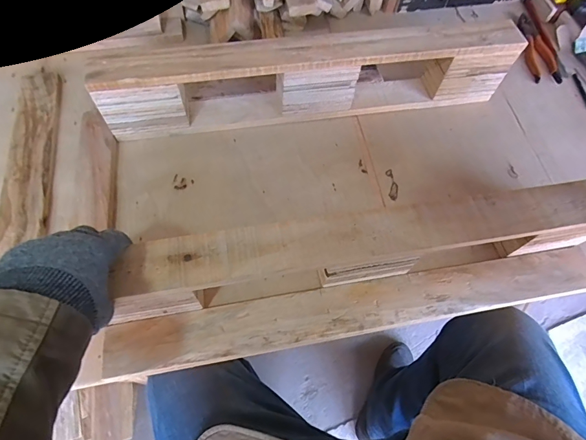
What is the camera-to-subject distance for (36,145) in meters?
0.55

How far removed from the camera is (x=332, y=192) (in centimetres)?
56.3

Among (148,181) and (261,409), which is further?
(148,181)

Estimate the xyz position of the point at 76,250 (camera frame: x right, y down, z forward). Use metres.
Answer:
(-0.183, 0.025, 0.307)

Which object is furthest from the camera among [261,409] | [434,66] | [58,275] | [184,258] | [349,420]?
[349,420]

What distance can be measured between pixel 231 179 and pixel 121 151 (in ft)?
0.59

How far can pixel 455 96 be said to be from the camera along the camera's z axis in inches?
24.92

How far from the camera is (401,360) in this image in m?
0.98

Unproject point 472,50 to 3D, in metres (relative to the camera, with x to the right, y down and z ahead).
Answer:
(0.272, -0.256, 0.551)

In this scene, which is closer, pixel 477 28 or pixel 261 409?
pixel 261 409

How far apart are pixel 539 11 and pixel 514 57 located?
0.29m

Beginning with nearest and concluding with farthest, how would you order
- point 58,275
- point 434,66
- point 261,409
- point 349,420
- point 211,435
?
point 58,275 → point 211,435 → point 261,409 → point 434,66 → point 349,420

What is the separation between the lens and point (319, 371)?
3.272 ft

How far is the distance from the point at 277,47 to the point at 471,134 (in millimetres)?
368

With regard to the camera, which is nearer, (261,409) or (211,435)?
(211,435)

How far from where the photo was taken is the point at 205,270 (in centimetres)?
38.4

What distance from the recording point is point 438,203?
442 millimetres

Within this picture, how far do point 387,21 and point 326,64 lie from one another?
343mm

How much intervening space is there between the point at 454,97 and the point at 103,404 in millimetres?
949

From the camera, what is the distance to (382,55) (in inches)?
20.99

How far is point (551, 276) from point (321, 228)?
342mm

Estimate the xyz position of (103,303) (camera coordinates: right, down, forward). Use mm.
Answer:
(-166, 73, 318)

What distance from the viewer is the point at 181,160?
22.43 inches
